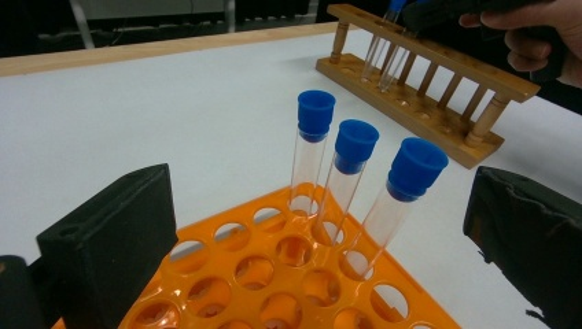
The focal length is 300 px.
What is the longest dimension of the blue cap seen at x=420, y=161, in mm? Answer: 23
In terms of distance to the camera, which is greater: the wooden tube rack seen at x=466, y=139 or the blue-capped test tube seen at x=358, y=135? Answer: wooden tube rack
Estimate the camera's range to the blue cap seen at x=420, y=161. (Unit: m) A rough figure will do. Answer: 0.10
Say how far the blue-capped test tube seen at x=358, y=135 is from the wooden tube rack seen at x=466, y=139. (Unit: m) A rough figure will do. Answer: 0.24
